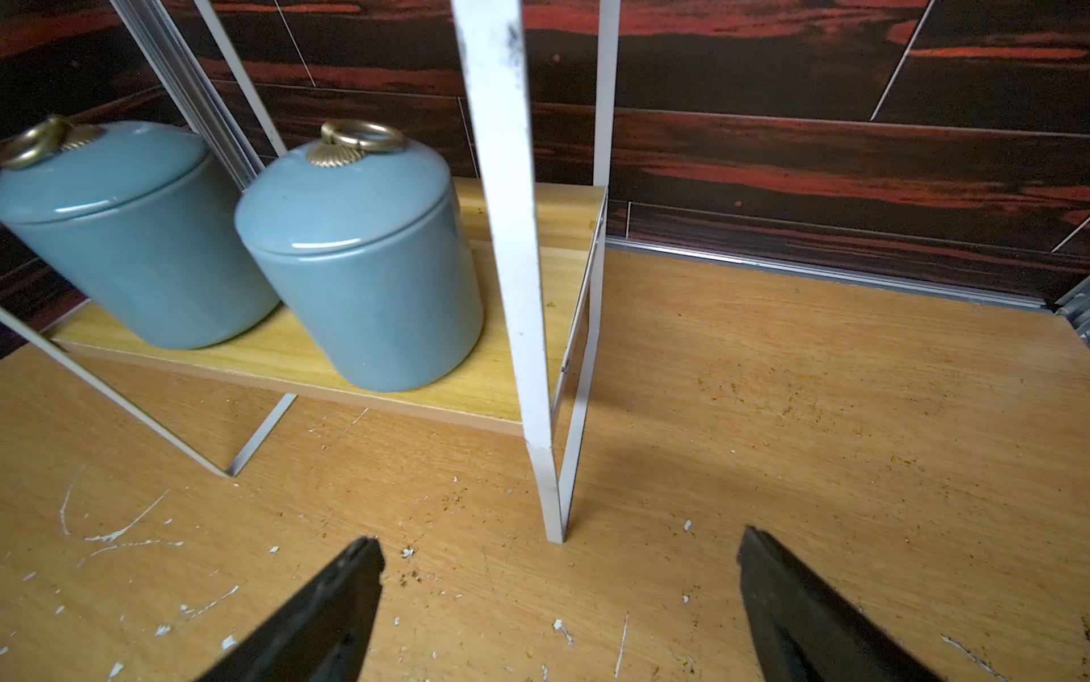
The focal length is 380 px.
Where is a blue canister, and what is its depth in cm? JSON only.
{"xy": [346, 216], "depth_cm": 12.2}
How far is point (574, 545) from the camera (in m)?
0.280
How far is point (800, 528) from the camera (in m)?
0.280
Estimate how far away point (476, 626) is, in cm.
25.1
